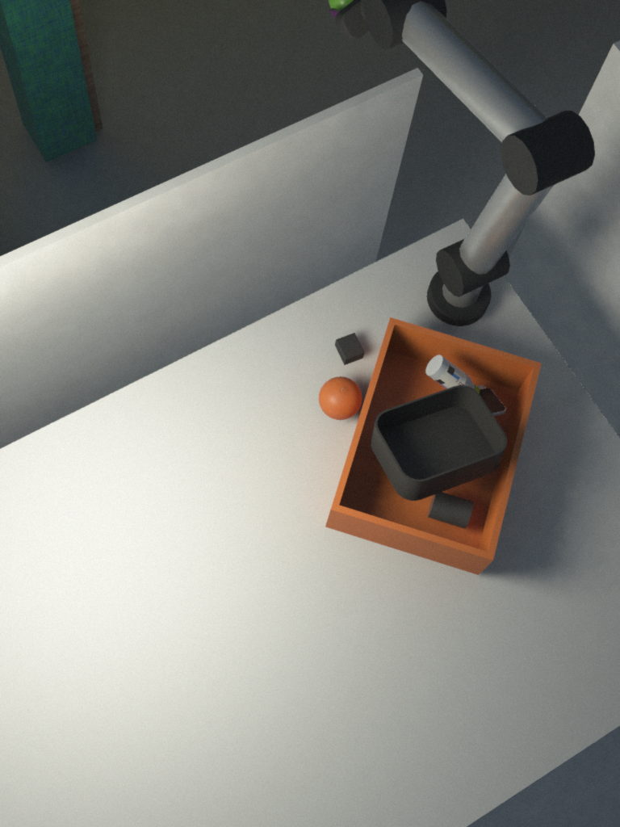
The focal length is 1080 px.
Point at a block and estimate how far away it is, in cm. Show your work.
Location: (349, 349)
Opposite edges: (344, 336), (354, 360)
Size in pixels = sqrt((354 - 344)**2 + (360 - 336)**2) = 26 px
Real size ~ 5.3 cm
Depth = focal length * real size / size in pixels = 1080 * 5.3 / 26 = 220.2 cm
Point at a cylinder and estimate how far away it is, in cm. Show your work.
Location: (450, 510)
Opposite edges: (430, 503), (470, 515)
Size in pixels = sqrt((470 - 430)**2 + (515 - 503)**2) = 42 px
Real size ~ 7.7 cm
Depth = focal length * real size / size in pixels = 1080 * 7.7 / 42 = 198.0 cm
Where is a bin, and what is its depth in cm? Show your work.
Location: (437, 442)
Opposite edges: (380, 463), (496, 420)
Size in pixels = sqrt((496 - 380)**2 + (463 - 420)**2) = 124 px
Real size ~ 22.6 cm
Depth = focal length * real size / size in pixels = 1080 * 22.6 / 124 = 196.8 cm
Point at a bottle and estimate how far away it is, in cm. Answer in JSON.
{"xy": [448, 373], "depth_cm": 202.2}
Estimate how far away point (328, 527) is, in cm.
202.9
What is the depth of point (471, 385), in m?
2.051
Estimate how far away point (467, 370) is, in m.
2.141
